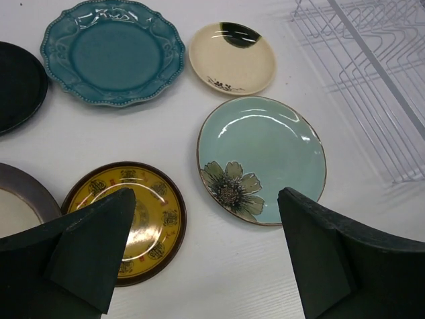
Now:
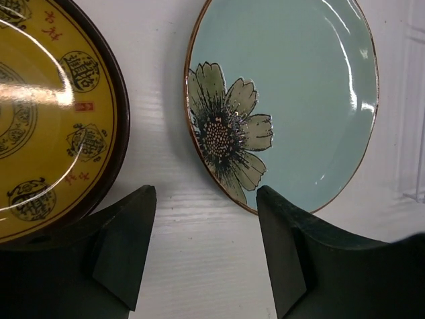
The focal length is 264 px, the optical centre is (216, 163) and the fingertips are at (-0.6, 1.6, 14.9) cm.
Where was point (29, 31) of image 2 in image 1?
[137, 182]
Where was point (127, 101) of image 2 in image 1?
[180, 194]
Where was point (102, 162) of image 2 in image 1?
[178, 224]
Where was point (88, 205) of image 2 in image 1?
[178, 244]
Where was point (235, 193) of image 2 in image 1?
[248, 217]
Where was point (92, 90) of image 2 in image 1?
[165, 195]
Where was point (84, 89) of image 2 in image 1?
[162, 196]
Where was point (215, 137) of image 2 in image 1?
[226, 194]
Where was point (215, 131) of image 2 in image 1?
[225, 192]
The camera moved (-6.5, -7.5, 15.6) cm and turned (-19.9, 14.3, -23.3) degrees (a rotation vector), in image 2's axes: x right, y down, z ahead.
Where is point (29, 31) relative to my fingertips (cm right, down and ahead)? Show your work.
Same point in image 1: (137, 182)
Lens distortion: small
Without the rotation = (137, 182) rotated by (19.9, -14.3, 23.3) degrees = (70, 32)
Disparity in x = 70 - 29 = 41 px
Pixels from centre = 70 - 216 = -146 px
Depth = (focal length * move right - pixels from centre * move ahead) / disparity = (264 * (-6.5) - (-146) * 15.6) / 41 = (-1716 - (-2277.6)) / 41 = 561.6 / 41 = 13.7 cm
Right of the camera: about -9.9 cm
Down from the camera: about -6.9 cm
Offset = (right, down, depth) - fingertips = (-9.9, -6.9, 13.7) - (-0.6, 1.6, 14.9) = (-9.3, -8.5, -1.2) cm
Is that point where the fingertips would close? no
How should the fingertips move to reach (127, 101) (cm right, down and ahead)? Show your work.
Same point in image 1: (180, 194)
Lens distortion: small
Without the rotation = (180, 194) rotated by (19.9, -14.3, 23.3) degrees = (117, 69)
Disparity in y = 69 - 101 = -32 px
Pixels from centre = 69 - 163 = -94 px
Depth = (focal length * move down - pixels from centre * move ahead) / disparity = (264 * (-7.5) - (-94) * 15.6) / (-32) = (-1980 - (-1466.4)) / (-32) = -513.6 / (-32) = 16.1 cm
Right of the camera = (x - centre x) * depth / focal length = (127 - 216) * 16.1 / 264 = -5.4 cm
Down from the camera = (y - centre y) * depth / focal length = (101 - 163) * 16.1 / 264 = -3.8 cm
Offset = (right, down, depth) - fingertips = (-5.4, -3.8, 16.1) - (-0.6, 1.6, 14.9) = (-4.8, -5.4, 1.2) cm
Is that point where the fingertips would close? no
